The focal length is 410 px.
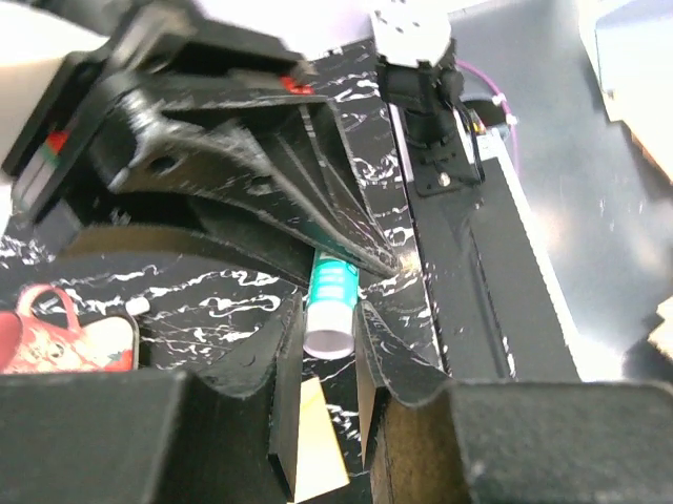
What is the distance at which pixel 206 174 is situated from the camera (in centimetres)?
10.9

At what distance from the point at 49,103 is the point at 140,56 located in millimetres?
24

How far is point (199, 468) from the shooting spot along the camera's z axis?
0.04 metres

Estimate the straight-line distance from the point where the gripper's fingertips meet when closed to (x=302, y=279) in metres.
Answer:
0.03

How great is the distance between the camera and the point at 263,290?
523 mm

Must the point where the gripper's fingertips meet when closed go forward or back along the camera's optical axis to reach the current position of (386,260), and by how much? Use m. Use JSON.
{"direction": "forward", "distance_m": 0.023}

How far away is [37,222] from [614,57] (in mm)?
643

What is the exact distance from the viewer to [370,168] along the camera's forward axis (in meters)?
0.56

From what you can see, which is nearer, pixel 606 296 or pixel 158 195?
pixel 158 195

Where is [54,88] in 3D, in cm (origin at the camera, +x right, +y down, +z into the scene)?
(-6.3, -3.7, 9.0)

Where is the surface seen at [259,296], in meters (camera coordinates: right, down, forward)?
(-0.100, 0.052, 0.520)

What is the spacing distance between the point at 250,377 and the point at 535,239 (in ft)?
1.47

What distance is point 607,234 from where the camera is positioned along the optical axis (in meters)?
0.44

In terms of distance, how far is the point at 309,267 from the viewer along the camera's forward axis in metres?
0.17

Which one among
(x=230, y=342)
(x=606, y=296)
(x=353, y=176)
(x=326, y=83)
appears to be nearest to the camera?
(x=353, y=176)

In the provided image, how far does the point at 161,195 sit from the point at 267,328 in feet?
0.19

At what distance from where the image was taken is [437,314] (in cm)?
45.0

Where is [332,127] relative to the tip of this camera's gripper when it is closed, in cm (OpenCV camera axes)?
(0.0, -7.3, 2.2)

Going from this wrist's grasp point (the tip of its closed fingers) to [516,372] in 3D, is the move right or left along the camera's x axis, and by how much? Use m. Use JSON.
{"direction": "right", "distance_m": 0.178}

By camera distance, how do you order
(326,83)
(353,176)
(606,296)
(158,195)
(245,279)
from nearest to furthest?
(158,195) → (353,176) → (606,296) → (245,279) → (326,83)

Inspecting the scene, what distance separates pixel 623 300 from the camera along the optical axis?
1.330 ft

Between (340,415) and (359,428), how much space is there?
2.4cm

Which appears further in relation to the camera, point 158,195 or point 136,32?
point 158,195

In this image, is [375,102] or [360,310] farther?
[375,102]

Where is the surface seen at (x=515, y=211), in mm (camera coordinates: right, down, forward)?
(208, -52, 477)

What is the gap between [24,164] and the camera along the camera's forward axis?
0.349 feet

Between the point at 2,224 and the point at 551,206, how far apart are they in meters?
0.89
